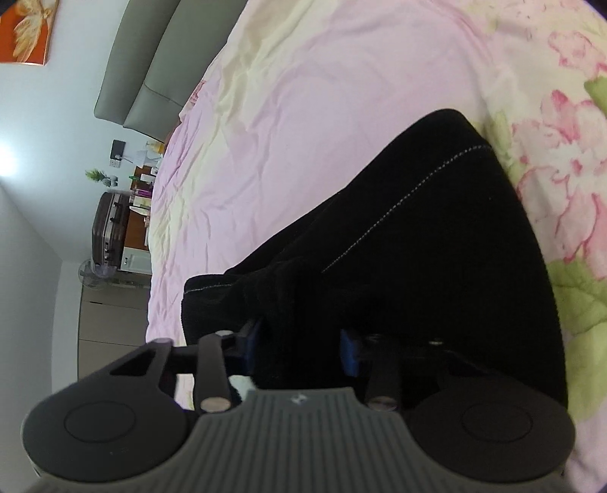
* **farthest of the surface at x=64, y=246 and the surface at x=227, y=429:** the surface at x=64, y=246
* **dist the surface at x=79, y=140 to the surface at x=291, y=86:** 176.5 cm
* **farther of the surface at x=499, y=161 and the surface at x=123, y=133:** the surface at x=123, y=133
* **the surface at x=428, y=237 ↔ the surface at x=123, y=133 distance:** 181.8 cm
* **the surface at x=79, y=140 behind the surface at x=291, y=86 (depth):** 96.1 cm
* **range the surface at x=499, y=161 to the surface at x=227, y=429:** 17.1 cm
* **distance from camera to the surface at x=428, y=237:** 13.4 cm
